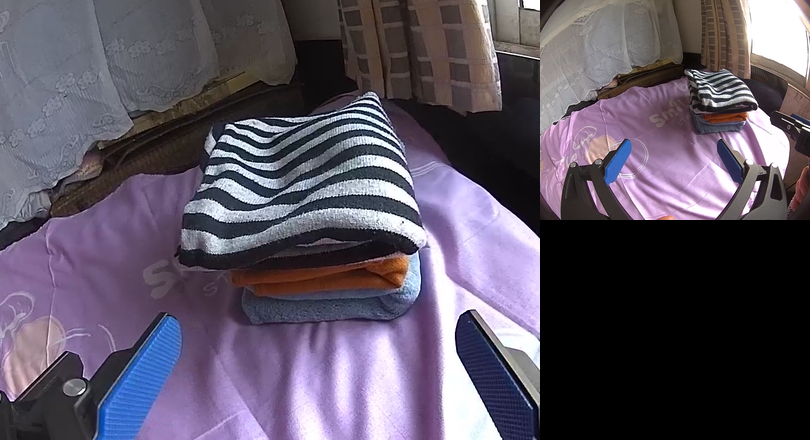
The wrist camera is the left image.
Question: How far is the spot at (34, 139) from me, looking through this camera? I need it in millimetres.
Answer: 657 millimetres

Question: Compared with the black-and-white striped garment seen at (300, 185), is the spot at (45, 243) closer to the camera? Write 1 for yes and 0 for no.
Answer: 0

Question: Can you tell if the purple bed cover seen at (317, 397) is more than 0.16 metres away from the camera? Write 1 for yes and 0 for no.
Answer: 1

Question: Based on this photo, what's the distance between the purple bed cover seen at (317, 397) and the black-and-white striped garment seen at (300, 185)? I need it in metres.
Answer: 0.179 metres

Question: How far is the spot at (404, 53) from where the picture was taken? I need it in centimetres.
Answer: 48.5 centimetres

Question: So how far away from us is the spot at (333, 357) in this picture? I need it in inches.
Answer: 11.4 inches

